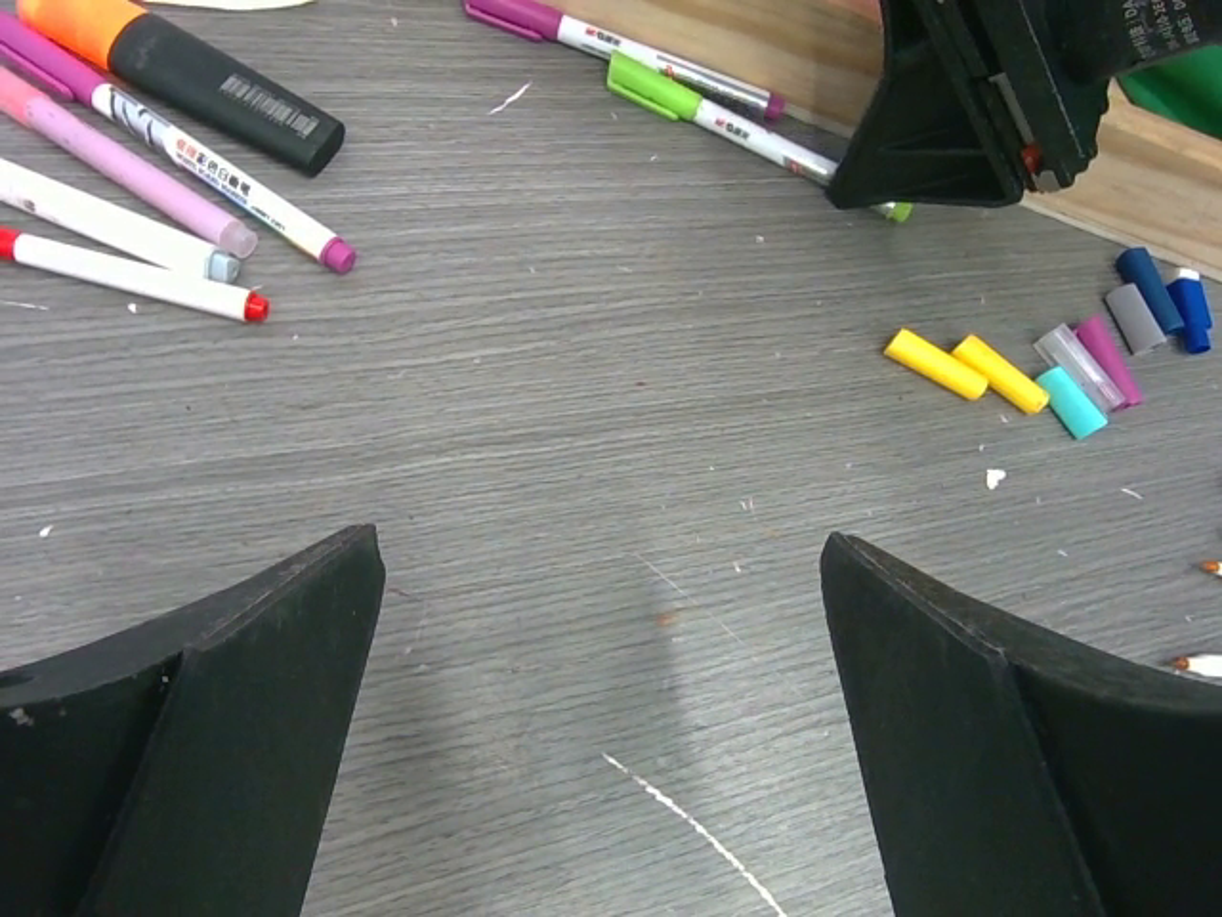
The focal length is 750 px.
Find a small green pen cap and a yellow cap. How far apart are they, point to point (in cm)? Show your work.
Small green pen cap: pixel (634, 81), depth ≈ 30.5 cm
Yellow cap: pixel (1012, 383), depth ≈ 29.3 cm
Offset in the image plane ≈ 19.5 cm
Depth offset = 30.5 - 29.3 = 1.2 cm
Total distance = sqrt(offset in the image plane^2 + depth offset^2) = sqrt(19.5^2 + 1.2^2) = 19.5 cm
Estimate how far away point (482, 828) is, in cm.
20.5
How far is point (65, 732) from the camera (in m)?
0.062
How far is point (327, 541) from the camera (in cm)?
13.1
